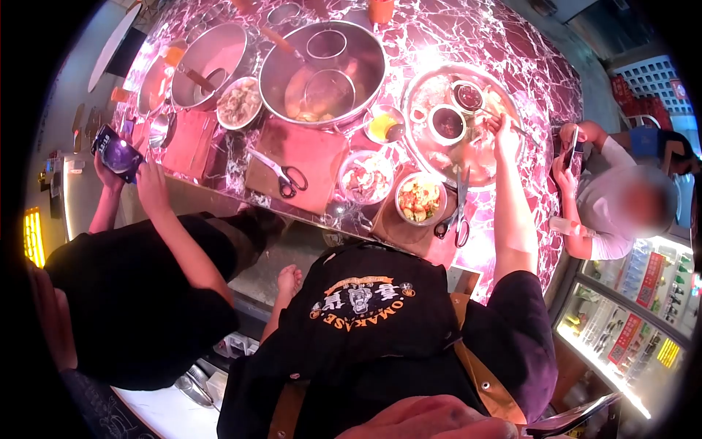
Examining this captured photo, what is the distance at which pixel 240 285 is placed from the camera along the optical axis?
4.972 ft

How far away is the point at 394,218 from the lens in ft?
2.12

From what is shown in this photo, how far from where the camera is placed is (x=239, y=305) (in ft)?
4.63

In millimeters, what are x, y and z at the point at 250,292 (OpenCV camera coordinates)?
(-918, 536, 1509)

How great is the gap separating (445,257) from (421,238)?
100 mm

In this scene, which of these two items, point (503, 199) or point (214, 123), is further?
point (214, 123)

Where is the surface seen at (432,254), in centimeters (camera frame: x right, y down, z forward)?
(19.3, 9.5, 65.9)

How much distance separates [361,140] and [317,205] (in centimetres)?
22.9

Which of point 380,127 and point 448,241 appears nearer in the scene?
point 380,127

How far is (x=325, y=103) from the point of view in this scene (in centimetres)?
68.3

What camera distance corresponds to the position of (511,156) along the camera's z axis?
42.9cm

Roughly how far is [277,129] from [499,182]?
629 millimetres

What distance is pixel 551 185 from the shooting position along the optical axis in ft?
2.06

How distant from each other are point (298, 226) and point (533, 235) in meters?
1.38

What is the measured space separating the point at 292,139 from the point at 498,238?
59.2cm

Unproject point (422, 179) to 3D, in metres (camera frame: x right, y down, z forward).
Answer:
(0.141, -0.114, 0.570)

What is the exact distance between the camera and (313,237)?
1453mm

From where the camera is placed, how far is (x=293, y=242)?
148.9 centimetres

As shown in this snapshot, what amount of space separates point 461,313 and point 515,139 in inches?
16.82

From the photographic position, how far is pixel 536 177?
62.9cm
